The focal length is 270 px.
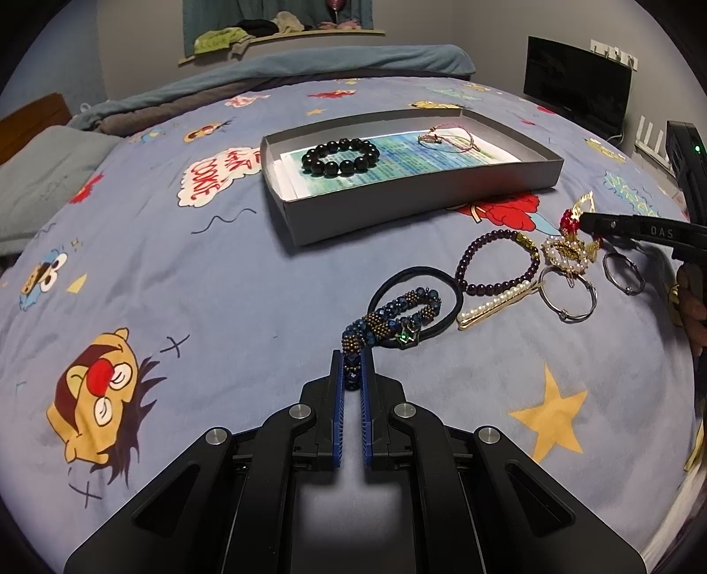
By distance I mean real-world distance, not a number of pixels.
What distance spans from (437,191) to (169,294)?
207 mm

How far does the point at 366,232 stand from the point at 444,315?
0.272 feet

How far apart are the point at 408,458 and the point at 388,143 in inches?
13.05

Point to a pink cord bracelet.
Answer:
(451, 138)

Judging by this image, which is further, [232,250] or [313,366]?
[232,250]

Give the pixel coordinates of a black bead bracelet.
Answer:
[340,158]

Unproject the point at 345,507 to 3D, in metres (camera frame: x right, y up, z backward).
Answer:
(-0.003, -0.083, -0.081)

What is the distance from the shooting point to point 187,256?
0.603ft

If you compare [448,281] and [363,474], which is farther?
[448,281]

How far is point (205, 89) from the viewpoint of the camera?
2.257 feet

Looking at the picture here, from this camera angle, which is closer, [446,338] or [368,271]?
[446,338]

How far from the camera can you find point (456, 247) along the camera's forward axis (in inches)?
6.87

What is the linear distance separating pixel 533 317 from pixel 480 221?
0.299ft

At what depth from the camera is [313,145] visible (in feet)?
0.982

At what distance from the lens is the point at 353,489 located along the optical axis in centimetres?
8.6

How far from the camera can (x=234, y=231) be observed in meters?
0.200

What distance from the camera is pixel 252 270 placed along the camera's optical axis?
0.567 feet

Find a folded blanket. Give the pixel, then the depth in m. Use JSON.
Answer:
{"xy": [309, 62], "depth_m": 0.777}

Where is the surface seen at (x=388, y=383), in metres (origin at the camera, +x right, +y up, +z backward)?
(0.013, -0.034, -0.095)

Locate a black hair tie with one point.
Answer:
[438,300]

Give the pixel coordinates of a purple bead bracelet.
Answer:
(499, 265)

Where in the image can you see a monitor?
[575,84]

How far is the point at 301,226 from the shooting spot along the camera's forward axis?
170 millimetres
